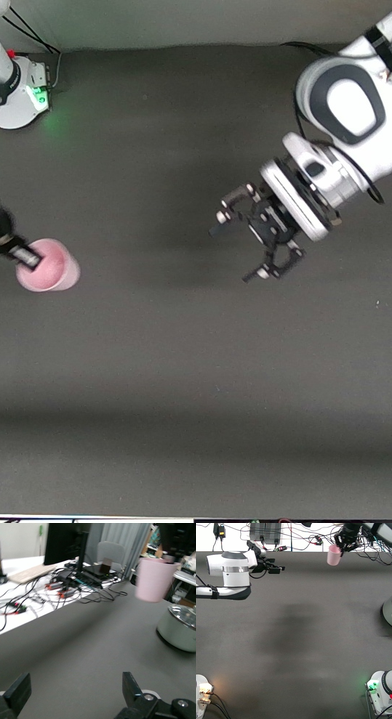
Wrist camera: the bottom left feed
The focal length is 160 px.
lens-to-surface at x=80, y=558 distance ... 40.3 inches.
the green pot at x=186, y=627 distance to camera ... 28.4 inches.
which nearer the surface at x=112, y=592 or the cup at x=155, y=578 ... The cup at x=155, y=578.
the surface at x=53, y=577 depth ... 39.5 inches.
camera range to the surface at x=37, y=559 ... 51.9 inches.
3D distance between the cup at x=155, y=578 and the green pot at x=186, y=627 ... 17.4 inches.
extra depth of the surface at x=19, y=590 over the surface at x=45, y=674 ... 14.0 inches.
